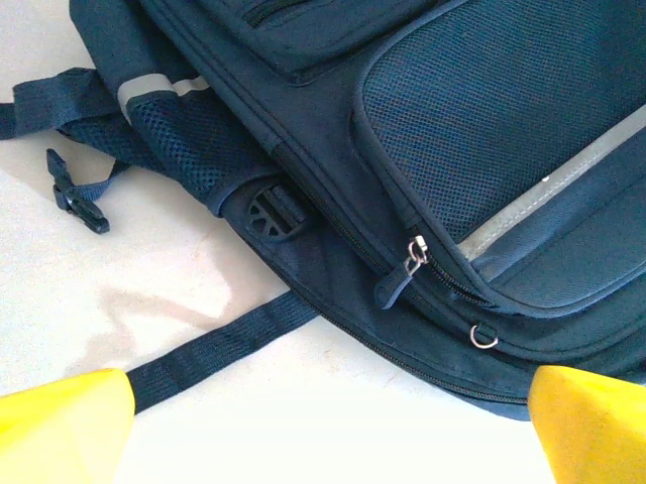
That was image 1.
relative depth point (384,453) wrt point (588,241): 62mm
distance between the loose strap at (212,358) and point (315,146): 142mm
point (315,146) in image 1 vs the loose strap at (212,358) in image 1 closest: Point (315,146) in image 1
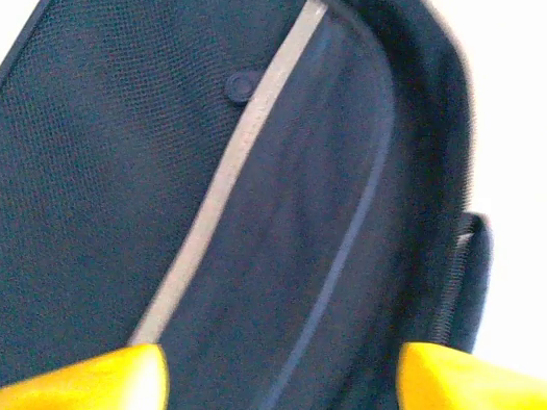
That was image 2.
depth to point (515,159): 284mm
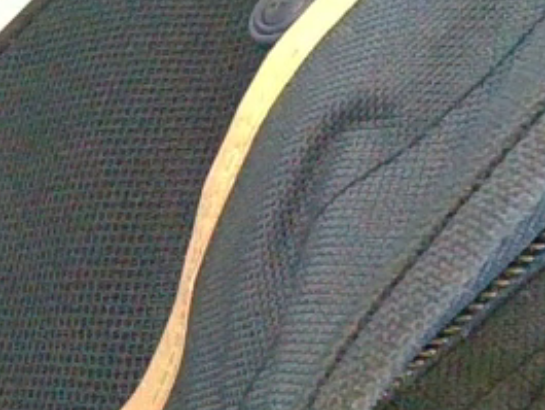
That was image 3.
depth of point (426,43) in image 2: 197mm
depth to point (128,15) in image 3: 158mm
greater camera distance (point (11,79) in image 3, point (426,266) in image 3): Point (11,79) in image 3
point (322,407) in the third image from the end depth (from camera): 249mm
